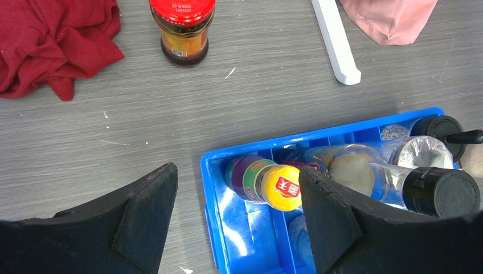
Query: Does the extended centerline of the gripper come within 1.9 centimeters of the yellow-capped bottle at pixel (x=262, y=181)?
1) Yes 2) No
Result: 2
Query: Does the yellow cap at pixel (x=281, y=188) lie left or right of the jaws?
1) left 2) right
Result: 2
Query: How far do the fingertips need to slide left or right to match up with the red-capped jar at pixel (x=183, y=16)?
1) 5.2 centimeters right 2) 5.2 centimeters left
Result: 2
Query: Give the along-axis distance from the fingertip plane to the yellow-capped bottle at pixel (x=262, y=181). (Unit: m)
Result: 0.013 meters
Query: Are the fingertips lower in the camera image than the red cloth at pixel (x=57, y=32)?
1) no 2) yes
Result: 2
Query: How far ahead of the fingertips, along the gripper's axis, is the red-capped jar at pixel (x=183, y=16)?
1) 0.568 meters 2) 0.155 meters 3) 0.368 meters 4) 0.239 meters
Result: 2
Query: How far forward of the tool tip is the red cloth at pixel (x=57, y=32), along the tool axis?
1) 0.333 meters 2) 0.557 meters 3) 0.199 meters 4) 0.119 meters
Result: 3
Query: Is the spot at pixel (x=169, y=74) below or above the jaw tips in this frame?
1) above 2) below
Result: 1
